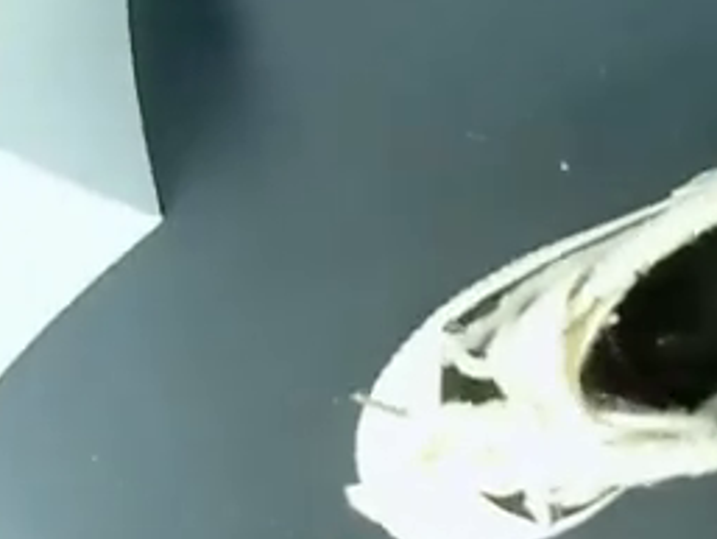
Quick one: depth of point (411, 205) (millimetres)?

268mm

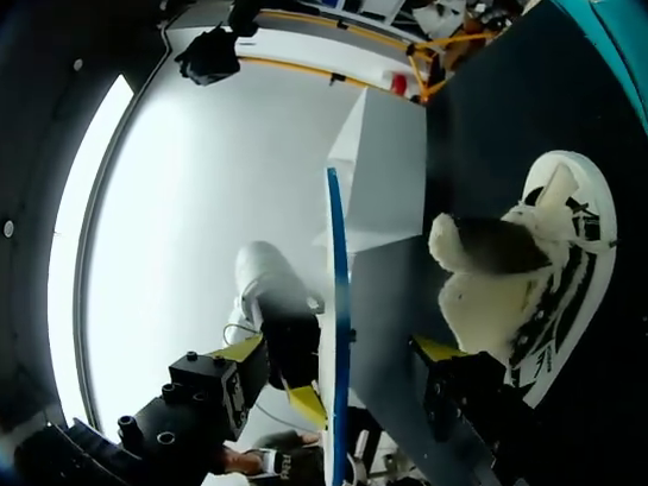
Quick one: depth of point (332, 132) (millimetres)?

1755mm

